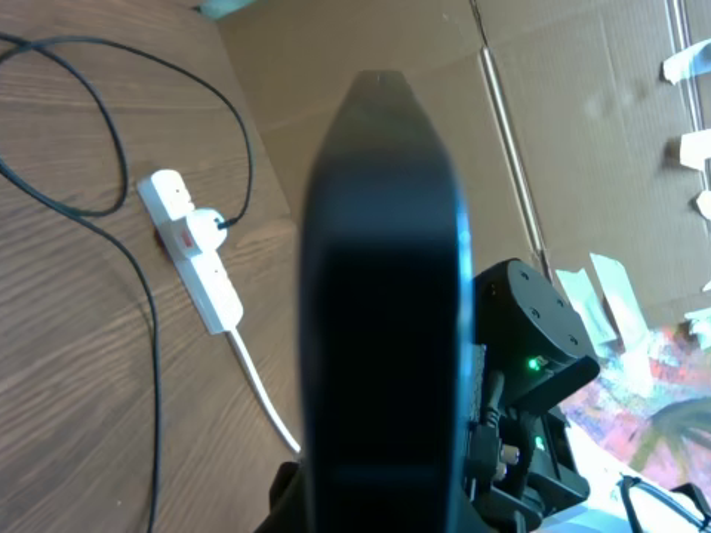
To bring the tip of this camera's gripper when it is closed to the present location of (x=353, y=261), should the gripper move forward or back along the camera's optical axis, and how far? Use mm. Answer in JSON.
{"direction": "back", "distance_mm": 50}

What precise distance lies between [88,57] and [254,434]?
0.491m

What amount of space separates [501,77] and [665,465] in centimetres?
88.6

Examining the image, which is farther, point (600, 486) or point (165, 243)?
point (165, 243)

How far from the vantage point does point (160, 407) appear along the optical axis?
1.642 feet

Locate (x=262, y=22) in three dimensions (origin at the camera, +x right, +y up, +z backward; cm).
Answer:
(-16.7, 44.4, -88.7)

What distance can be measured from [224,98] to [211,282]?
38.7 cm

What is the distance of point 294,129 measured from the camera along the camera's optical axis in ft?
3.060

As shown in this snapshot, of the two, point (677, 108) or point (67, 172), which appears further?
point (677, 108)

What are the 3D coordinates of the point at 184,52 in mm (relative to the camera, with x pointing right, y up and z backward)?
(-265, 333, -765)

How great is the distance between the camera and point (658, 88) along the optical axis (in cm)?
77.0

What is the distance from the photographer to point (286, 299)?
84.1 centimetres

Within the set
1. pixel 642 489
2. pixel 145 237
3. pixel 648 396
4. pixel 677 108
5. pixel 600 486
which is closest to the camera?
pixel 600 486

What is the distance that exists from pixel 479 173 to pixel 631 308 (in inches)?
15.69

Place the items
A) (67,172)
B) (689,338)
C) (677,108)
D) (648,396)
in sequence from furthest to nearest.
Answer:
(648,396) > (689,338) > (677,108) > (67,172)

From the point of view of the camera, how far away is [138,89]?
0.627 meters

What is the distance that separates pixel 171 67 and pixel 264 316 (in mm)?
389

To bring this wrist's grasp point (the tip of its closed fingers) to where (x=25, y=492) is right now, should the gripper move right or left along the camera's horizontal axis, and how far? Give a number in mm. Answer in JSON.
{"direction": "left", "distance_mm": 242}

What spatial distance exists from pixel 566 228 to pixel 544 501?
715 millimetres

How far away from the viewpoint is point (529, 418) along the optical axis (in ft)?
0.814

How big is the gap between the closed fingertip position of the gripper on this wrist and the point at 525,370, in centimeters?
14.4

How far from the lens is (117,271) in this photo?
503mm

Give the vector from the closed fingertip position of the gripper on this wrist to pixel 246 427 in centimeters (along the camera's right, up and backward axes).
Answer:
(-14.4, -17.2, -53.1)

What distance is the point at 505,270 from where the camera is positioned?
220 millimetres

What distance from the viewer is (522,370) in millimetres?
218

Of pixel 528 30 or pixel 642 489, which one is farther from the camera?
pixel 528 30

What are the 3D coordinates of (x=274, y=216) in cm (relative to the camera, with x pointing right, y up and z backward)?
(-14.7, 9.1, -89.7)
